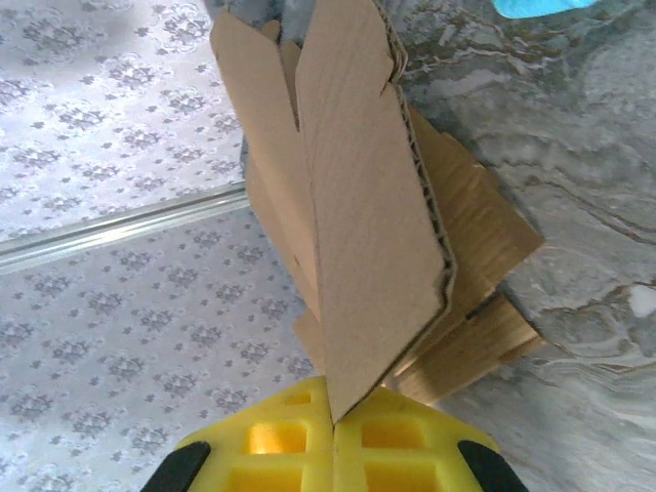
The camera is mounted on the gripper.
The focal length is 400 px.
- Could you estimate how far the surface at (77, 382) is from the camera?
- 60.3 cm
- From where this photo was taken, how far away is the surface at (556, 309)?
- 26.3 cm
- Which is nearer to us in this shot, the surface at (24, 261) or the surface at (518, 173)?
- The surface at (518, 173)
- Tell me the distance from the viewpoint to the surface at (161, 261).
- 71.8 cm
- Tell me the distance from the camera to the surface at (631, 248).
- 21.2 cm
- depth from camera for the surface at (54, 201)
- 59.7 cm
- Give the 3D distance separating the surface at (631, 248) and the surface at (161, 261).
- 68.7 cm
